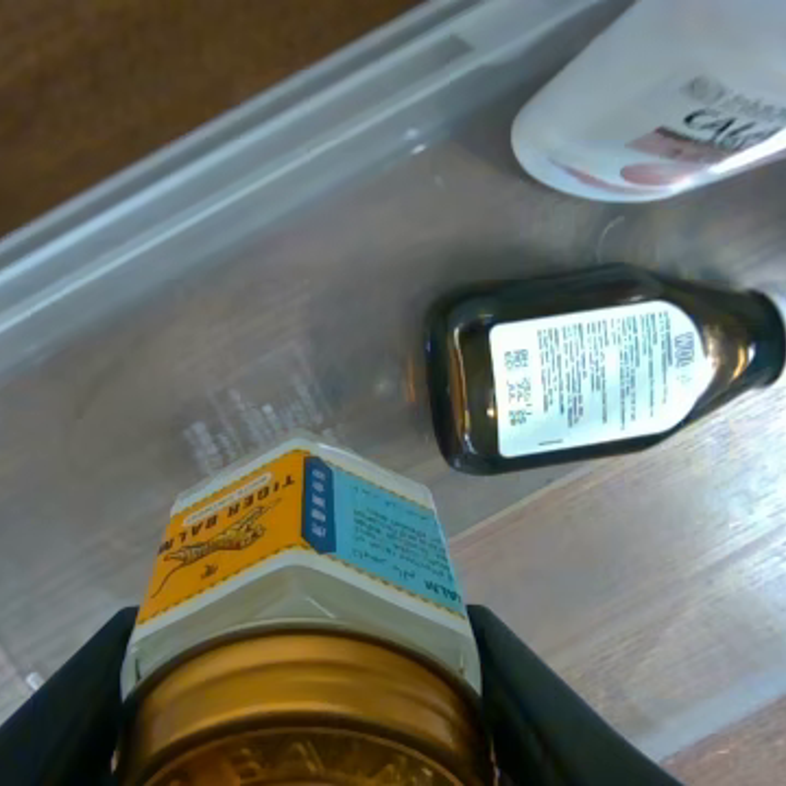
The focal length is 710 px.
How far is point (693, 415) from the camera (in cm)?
18.6
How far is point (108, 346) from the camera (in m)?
0.209
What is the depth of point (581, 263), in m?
0.215
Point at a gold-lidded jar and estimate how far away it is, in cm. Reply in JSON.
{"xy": [282, 706], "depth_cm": 6.3}
